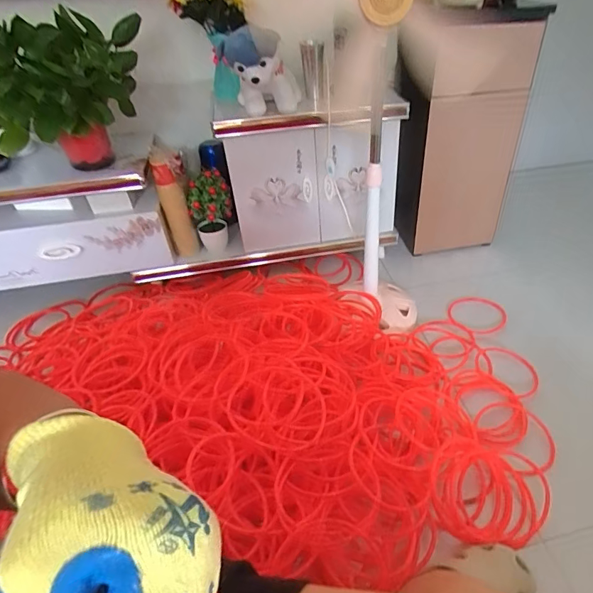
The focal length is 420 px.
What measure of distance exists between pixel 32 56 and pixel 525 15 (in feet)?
3.97

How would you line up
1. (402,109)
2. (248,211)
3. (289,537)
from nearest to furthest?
(289,537) → (402,109) → (248,211)

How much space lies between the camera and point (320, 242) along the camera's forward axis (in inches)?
53.63

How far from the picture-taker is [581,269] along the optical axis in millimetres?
1692

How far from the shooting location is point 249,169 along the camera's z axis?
4.021 ft

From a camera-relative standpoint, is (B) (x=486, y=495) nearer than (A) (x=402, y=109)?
Yes

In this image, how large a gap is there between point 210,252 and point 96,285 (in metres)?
0.35

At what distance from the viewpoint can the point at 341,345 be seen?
39.94 inches

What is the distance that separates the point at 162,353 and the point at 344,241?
687mm

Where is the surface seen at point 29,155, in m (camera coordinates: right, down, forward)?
(-0.790, -0.418, 1.359)

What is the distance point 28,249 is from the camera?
1.29 metres

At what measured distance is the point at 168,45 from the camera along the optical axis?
1.22 meters

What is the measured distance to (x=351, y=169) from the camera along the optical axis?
1.24m

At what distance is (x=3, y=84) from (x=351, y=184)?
2.809 ft

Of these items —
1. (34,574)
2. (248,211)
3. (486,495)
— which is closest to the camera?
(34,574)

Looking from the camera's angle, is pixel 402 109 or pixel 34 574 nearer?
pixel 34 574

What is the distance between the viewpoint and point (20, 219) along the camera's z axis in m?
1.33

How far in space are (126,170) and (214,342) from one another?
0.55 m

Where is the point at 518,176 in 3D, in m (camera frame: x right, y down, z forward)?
(1.087, -0.585, 1.974)

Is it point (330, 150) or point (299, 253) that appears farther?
point (299, 253)

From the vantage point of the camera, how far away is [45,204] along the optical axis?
4.275 feet

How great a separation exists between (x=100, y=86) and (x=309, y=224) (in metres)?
0.62

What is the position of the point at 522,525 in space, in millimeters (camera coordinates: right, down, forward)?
(428, 435, 746)
